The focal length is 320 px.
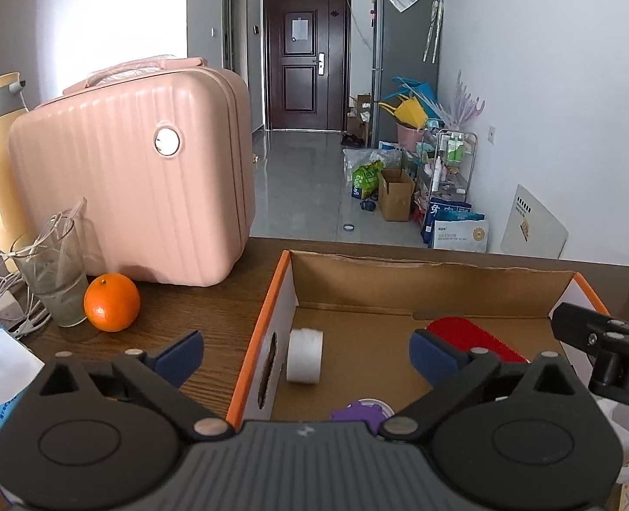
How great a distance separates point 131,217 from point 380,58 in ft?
8.889

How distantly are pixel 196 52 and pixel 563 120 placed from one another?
2.551m

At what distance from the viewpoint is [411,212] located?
2.138 meters

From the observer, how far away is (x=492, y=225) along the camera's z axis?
146.5 cm

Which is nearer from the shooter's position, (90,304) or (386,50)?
(90,304)

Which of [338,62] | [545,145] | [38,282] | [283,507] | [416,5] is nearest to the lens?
[283,507]

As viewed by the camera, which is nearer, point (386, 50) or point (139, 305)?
point (139, 305)

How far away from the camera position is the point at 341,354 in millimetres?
288

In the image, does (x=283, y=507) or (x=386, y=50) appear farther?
(x=386, y=50)

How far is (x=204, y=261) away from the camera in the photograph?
324 millimetres

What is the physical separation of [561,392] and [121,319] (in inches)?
13.49

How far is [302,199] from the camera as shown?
2485mm

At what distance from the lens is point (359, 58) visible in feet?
12.366

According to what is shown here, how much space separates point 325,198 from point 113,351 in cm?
231.0

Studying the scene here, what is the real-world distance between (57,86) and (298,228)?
277.1 centimetres

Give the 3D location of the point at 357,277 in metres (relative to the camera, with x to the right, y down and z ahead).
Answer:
(0.042, 0.022, 0.315)

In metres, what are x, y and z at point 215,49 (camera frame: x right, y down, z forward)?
(-0.913, -1.932, 2.497)

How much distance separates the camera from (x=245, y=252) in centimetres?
42.5

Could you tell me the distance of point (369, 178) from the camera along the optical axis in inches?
93.04

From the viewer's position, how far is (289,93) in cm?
413.8

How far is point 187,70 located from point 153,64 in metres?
0.096

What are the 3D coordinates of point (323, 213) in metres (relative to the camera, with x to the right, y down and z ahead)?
(0.062, -0.297, 2.283)

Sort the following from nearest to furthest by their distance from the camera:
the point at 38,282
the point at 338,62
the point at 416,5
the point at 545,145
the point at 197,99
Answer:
1. the point at 197,99
2. the point at 38,282
3. the point at 545,145
4. the point at 416,5
5. the point at 338,62
